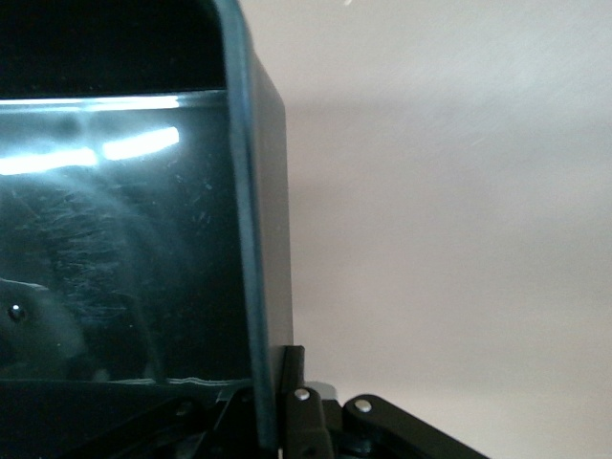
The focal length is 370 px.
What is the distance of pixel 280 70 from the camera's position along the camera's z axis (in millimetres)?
307

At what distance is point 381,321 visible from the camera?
34.8 cm

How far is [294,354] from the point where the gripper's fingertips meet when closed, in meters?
0.018

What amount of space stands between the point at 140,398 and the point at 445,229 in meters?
0.261

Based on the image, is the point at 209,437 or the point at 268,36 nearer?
the point at 209,437

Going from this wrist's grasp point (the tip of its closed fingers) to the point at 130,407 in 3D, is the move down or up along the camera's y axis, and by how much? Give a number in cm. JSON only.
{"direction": "down", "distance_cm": 4.2}

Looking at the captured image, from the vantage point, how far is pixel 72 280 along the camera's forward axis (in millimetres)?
210

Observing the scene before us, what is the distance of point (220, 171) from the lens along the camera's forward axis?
189mm

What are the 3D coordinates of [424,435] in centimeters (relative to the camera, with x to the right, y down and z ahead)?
(3.0, 5.3, 9.5)

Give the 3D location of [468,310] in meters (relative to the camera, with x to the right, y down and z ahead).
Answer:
(0.145, 0.072, 0.335)

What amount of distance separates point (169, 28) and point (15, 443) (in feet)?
0.773

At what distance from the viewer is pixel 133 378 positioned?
0.724ft

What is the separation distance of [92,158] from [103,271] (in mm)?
62

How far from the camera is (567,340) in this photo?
1.081ft

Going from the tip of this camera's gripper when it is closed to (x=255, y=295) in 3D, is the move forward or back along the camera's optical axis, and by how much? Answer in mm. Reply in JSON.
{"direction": "back", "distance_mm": 74}

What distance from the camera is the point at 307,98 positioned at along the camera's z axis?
1.016 ft

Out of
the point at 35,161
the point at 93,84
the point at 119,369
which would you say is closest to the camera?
the point at 93,84

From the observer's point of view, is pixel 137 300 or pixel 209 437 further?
pixel 137 300

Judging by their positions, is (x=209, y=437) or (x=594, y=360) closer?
(x=209, y=437)

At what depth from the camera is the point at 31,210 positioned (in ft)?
0.664

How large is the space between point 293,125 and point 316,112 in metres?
0.023

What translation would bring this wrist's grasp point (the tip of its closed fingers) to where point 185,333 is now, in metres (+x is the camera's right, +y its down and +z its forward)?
(-0.060, -0.001, 0.049)

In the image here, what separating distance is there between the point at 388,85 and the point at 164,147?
0.192 m

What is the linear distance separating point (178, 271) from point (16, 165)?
0.104m

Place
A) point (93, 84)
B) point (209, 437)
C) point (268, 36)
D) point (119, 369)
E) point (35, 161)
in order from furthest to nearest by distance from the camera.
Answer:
point (268, 36)
point (119, 369)
point (35, 161)
point (93, 84)
point (209, 437)

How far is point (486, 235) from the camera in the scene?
1.041ft

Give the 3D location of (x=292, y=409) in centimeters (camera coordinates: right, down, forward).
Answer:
(-0.5, 5.3, 11.0)
